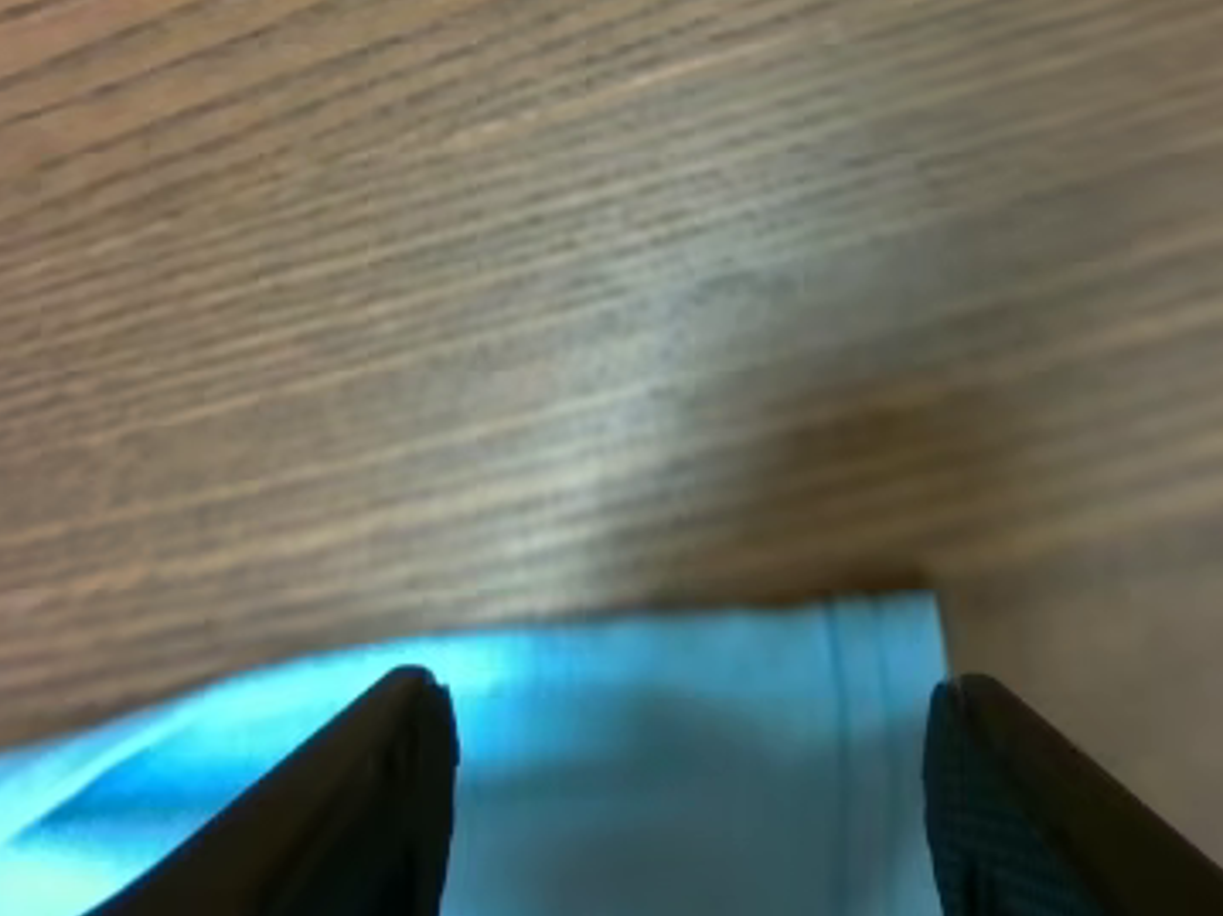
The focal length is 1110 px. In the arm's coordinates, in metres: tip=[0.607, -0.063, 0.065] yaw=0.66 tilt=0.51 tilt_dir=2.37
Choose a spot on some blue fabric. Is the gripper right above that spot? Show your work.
Blue fabric: pixel (689, 744)
Going straight down, the gripper lands at: (723, 594)
Error right in the picture ≈ -0.006 m
Error up in the picture ≈ -0.022 m
Picture right, in the arm's axes = (cos(yaw), sin(yaw)) = (cos(0.66), sin(0.66)) = (0.790, 0.613)
Picture up, in the arm's axes = (-sin(yaw), cos(yaw)) = (-0.613, 0.790)
Move = error right * picture right + error up * picture up = -0.006 * (0.790, 0.613) + (-0.022) * (-0.613, 0.790) = (0.009, -0.021) m
New position = tip + move = (0.607, -0.063) + (0.009, -0.021) = (0.616, -0.084) m
Length of the move = sqrt(0.009^2 + (-0.021)^2) = 0.023 m
Lined up (within 0.02 m)? 0.023 >= 0.02, so no
